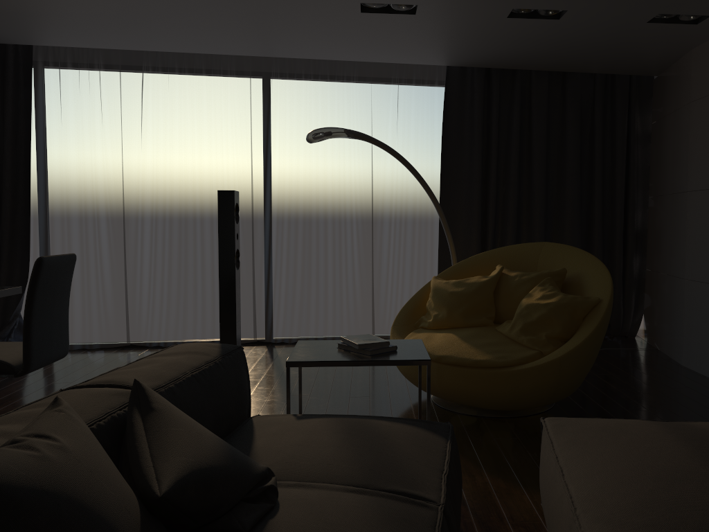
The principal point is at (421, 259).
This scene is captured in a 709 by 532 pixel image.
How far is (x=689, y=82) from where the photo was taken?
4794mm

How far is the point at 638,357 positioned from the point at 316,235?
3074mm

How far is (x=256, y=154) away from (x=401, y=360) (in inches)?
141

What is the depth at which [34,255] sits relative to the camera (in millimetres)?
5218

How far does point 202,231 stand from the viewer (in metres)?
5.45

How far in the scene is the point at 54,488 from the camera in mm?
1014

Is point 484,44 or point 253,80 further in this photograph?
point 253,80

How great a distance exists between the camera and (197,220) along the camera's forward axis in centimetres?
549

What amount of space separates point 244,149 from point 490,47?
2375mm

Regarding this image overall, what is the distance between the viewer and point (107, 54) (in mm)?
5259

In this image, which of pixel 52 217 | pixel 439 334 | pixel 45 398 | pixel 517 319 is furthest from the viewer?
pixel 52 217

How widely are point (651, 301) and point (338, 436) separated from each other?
4.52m

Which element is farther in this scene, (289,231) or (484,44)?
(289,231)

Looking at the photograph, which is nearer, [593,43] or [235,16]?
[235,16]

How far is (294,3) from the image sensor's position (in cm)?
380

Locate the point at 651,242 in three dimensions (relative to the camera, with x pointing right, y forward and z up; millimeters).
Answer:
(2179, 5760, 162)

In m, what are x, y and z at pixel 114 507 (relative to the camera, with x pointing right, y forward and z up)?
(-0.56, 1.11, -0.45)

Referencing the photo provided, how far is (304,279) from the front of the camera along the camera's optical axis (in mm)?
5691

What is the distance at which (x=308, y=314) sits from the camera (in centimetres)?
568

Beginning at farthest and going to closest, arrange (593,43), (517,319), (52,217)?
(52,217) → (593,43) → (517,319)

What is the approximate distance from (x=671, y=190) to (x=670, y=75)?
3.28 ft

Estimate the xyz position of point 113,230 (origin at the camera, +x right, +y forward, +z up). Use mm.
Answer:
(-2698, 5344, 260)

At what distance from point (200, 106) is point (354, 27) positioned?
1872 mm
